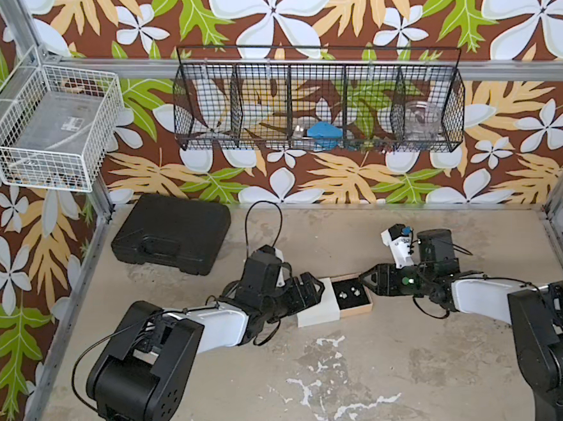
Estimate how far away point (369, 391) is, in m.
0.919
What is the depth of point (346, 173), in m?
1.186
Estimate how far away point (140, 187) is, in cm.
123.2
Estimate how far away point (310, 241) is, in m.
1.164
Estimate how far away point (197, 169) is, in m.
1.186
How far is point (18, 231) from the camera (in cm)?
90.5
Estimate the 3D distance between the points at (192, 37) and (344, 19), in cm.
29.4
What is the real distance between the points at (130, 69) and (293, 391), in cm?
71.3
